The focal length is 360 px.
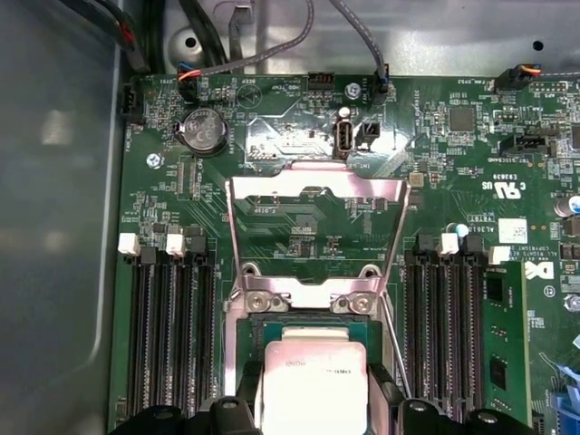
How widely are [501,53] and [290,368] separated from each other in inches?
7.48

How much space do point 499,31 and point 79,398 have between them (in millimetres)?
266

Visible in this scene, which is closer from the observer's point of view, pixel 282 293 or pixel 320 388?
pixel 320 388

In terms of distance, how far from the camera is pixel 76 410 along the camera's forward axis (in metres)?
0.14

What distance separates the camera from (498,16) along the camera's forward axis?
0.621 feet

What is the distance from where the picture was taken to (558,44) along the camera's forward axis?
18.7 centimetres

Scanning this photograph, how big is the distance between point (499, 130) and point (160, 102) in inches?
6.46

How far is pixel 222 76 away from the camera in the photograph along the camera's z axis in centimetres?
17.5

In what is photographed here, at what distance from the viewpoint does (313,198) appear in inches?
6.62

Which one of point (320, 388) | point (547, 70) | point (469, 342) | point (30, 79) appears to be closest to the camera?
point (30, 79)

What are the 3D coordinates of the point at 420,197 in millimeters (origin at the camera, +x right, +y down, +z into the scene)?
(61, -12, 167)

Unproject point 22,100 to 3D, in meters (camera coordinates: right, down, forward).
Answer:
(-0.085, -0.039, 0.113)

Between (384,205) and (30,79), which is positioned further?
(384,205)

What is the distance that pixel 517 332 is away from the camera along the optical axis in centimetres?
13.3

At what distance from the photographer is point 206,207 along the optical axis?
169 mm

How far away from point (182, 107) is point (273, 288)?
0.320 feet

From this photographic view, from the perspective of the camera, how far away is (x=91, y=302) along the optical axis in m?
0.15

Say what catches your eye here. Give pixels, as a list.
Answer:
- cpu cover (313, 178)
